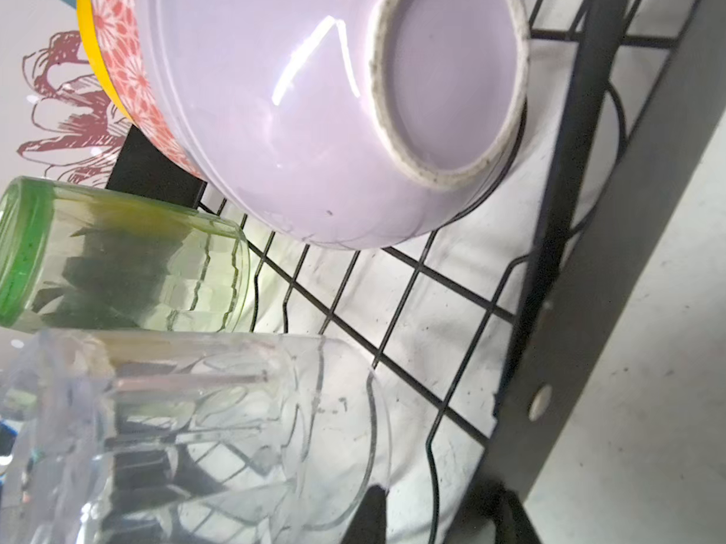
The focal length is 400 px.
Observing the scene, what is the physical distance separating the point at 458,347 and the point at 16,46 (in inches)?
19.42

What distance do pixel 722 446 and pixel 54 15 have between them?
553mm

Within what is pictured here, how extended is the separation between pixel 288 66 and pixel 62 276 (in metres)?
0.15

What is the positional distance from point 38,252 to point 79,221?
17mm

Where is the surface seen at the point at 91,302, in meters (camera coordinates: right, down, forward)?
(-0.116, 0.013, 0.202)

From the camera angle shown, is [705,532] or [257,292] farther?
[257,292]

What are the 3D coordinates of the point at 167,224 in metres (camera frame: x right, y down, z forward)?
(-0.090, -0.021, 0.212)

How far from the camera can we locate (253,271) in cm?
25.2

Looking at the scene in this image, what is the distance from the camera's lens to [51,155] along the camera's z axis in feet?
1.65

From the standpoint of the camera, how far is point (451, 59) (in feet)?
0.29

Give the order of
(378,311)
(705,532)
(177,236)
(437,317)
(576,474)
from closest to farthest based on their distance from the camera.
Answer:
(705,532)
(576,474)
(437,317)
(378,311)
(177,236)

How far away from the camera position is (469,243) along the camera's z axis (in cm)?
15.0

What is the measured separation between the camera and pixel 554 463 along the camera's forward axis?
114mm

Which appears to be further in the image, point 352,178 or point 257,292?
point 257,292

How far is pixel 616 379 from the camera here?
106 millimetres

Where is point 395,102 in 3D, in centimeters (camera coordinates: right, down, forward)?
(0.8, -3.5, 8.9)

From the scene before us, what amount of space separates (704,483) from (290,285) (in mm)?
193

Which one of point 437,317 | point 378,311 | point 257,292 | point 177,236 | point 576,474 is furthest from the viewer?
point 257,292

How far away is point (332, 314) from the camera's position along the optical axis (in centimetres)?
19.6

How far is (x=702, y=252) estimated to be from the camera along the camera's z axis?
0.10 meters

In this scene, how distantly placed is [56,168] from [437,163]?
54.6cm

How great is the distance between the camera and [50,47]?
436 mm

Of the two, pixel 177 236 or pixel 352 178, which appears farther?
pixel 177 236
